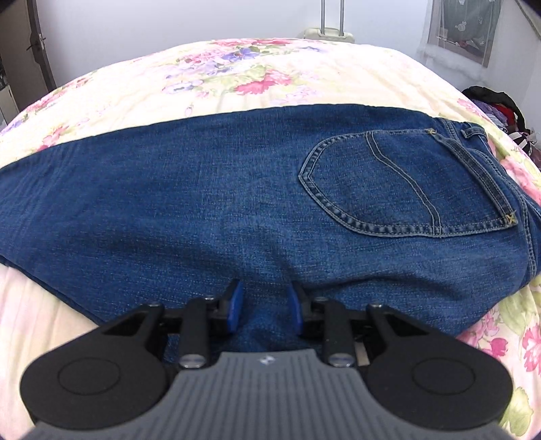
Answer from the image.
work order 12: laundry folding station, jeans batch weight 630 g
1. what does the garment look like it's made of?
it looks like denim.
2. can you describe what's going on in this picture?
a pair of jeans is laid out sideways across a surface covered with a floral fabric. the black gripper is at the bottom of the view, right by the near edge of the jeans. there's some darker stuff partly visible in the background at the top right.
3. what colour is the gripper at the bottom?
it's black.
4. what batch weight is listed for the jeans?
630 g
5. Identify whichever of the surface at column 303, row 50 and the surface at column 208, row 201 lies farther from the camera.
The surface at column 303, row 50.
